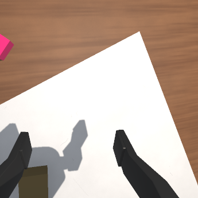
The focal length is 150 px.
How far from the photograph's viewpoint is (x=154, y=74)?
0.218 m

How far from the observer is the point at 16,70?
15.0 cm

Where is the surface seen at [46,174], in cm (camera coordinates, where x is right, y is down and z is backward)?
(-6.3, 8.8, -16.7)

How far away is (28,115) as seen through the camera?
0.163 metres

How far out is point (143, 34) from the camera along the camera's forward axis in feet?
0.663

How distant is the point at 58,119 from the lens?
17.8cm

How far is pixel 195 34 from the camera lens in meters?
0.233

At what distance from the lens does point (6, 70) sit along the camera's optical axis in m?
0.146

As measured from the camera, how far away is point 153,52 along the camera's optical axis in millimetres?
212

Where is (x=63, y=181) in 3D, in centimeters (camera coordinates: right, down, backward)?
(-4.9, 10.8, -19.5)

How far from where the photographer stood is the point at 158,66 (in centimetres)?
21.9
